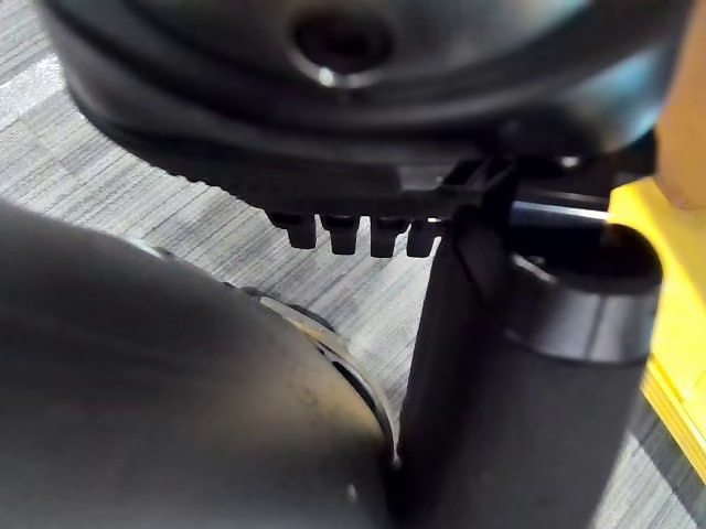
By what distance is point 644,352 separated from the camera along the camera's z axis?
0.040 meters

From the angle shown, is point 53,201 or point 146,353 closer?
point 146,353

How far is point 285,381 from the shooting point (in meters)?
0.099

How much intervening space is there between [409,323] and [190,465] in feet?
1.985

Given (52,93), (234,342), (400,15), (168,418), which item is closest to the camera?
(400,15)

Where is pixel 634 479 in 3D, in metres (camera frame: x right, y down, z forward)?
(0.637, 0.461, 0.782)

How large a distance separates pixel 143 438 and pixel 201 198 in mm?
595

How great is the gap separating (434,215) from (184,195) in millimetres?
609

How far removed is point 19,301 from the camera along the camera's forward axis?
0.204ft

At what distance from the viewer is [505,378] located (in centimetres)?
4.6

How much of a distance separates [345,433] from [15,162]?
0.736 meters

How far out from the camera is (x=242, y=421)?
0.251 feet

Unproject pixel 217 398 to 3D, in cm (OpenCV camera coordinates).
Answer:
(-3.5, 2.6, 7.7)

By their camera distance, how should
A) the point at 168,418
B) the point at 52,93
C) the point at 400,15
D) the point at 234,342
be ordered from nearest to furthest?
the point at 400,15 → the point at 168,418 → the point at 234,342 → the point at 52,93

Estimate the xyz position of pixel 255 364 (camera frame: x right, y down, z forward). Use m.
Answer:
(-0.032, 0.022, 0.094)

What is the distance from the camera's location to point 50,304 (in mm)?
66

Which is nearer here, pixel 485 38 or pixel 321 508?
pixel 485 38

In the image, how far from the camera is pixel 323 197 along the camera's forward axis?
0.067 meters

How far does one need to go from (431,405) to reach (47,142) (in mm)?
751

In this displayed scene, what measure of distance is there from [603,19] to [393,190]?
0.035 m

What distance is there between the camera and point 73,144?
1.756 feet

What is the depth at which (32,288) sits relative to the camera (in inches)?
2.61

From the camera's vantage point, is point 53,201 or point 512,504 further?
point 53,201
